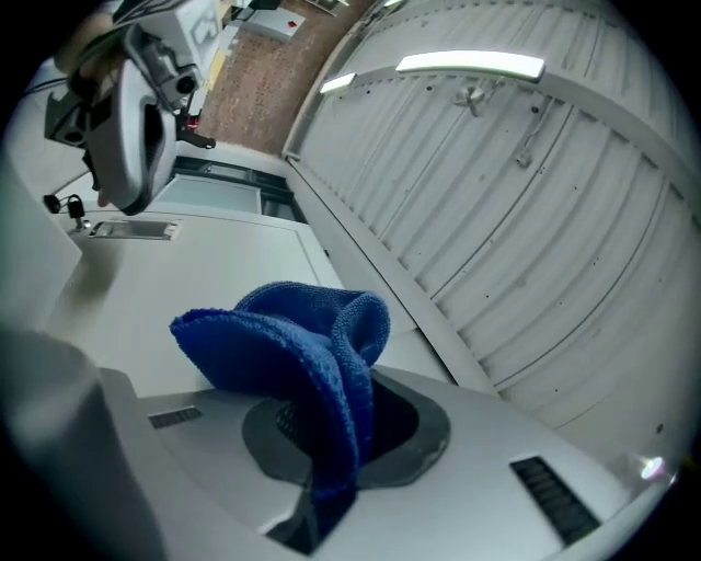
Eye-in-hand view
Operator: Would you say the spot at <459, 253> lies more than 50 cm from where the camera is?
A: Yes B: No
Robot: A
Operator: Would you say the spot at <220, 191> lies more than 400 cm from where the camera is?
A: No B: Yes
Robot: A
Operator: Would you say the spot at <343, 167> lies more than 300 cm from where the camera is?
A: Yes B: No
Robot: B
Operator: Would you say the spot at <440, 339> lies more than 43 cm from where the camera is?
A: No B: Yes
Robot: B
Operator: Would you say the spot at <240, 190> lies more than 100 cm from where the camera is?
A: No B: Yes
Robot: B
